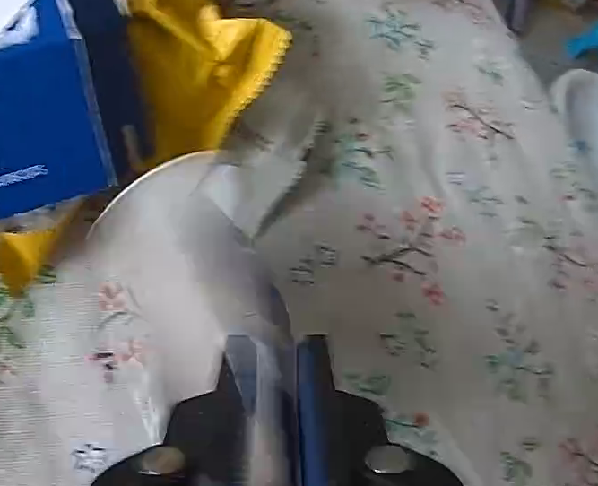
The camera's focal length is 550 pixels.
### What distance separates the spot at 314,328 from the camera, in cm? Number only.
20.9

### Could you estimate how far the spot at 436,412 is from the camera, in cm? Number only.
21.6

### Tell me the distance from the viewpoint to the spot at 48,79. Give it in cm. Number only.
12.9

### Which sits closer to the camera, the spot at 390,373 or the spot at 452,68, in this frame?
spot at 390,373

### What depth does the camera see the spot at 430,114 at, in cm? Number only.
28.9

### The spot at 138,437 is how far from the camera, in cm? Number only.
16.4

